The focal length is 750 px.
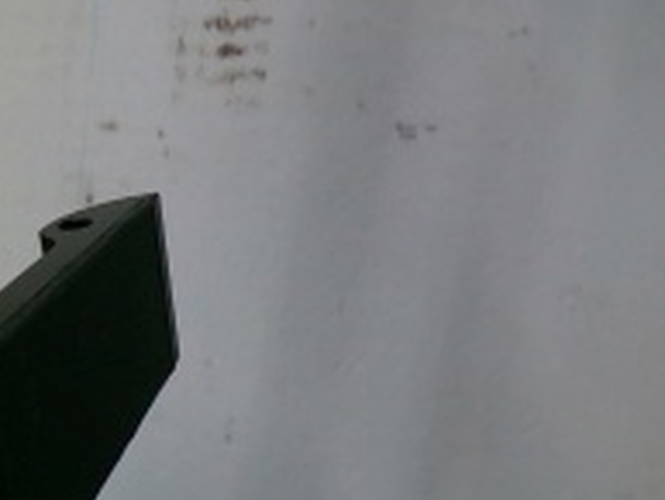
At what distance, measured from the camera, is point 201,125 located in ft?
1.03

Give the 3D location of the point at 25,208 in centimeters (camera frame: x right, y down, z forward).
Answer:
(-12.8, -1.8, 33.5)

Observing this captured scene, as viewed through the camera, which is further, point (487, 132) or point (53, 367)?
point (487, 132)

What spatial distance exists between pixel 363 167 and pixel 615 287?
109mm

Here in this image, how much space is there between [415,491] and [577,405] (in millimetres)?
73

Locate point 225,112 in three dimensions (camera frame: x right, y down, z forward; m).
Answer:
(-0.043, -0.057, 0.312)

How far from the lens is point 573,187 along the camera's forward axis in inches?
11.02

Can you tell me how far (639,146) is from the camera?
10.75 inches

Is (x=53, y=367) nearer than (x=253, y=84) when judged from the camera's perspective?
Yes

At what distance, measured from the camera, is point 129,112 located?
322 mm

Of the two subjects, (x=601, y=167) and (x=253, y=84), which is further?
(x=253, y=84)

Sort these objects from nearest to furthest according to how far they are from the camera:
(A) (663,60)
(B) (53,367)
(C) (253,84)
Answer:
(B) (53,367) < (A) (663,60) < (C) (253,84)

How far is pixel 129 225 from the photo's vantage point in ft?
0.32

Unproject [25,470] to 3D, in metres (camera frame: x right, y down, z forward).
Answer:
(-0.029, 0.021, 0.077)

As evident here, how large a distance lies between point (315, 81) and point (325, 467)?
15.6cm

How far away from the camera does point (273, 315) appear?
31.1 centimetres

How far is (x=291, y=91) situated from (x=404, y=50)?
4.9cm

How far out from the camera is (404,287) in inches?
11.72

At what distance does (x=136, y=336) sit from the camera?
3.91 inches

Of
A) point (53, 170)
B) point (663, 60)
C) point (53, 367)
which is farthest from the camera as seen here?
point (53, 170)

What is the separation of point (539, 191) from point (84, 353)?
8.90 inches

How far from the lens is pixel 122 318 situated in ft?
0.31

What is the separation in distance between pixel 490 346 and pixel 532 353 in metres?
0.02
